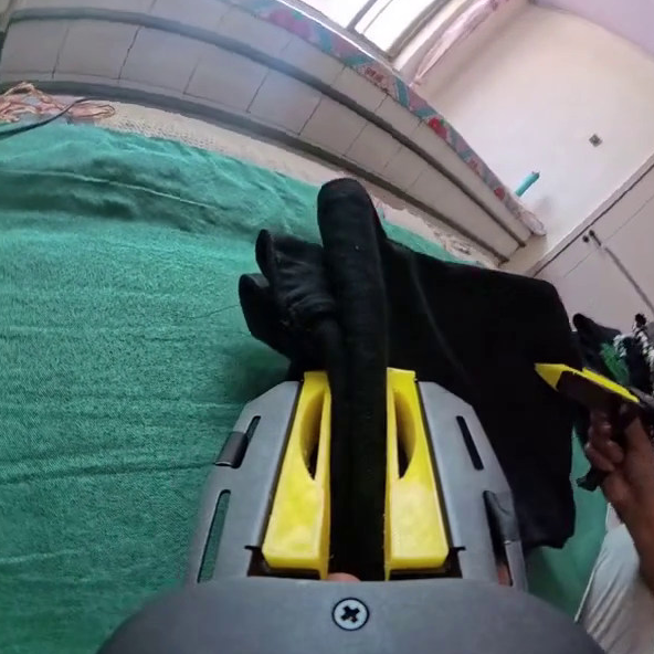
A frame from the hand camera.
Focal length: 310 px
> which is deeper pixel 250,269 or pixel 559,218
The more distant is pixel 559,218.
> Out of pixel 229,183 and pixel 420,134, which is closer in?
That would be pixel 229,183.
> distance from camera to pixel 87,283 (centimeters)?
It's about 20.9 centimetres away.
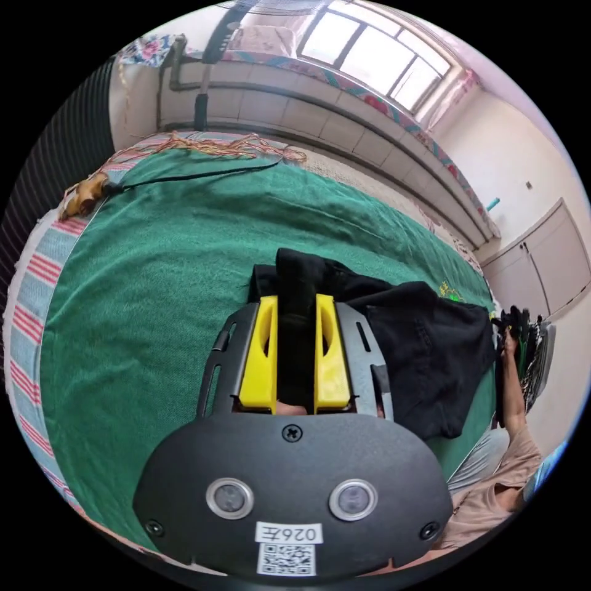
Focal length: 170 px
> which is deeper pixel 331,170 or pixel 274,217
The more distant is pixel 331,170.
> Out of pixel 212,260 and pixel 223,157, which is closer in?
That would be pixel 212,260.
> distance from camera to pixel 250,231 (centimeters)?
It's about 26.1 centimetres away.
